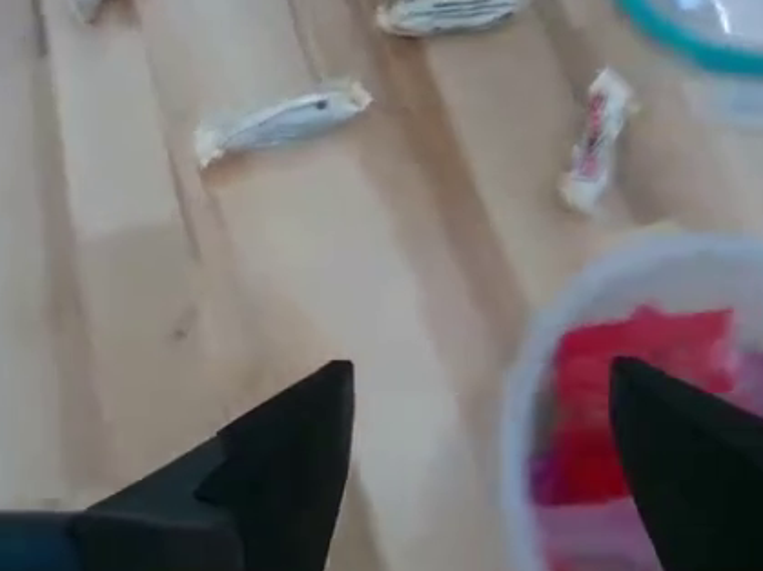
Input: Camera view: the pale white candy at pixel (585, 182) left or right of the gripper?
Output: right
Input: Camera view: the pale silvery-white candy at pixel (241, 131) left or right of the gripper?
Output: left
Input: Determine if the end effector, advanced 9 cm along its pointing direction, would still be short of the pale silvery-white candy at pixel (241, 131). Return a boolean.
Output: true
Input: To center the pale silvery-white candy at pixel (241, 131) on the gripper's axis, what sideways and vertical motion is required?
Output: left by 9.7 cm, up by 2.7 cm
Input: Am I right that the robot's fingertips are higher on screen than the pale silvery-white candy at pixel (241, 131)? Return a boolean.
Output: false
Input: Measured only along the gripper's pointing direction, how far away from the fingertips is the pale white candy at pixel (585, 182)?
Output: 18.8 cm
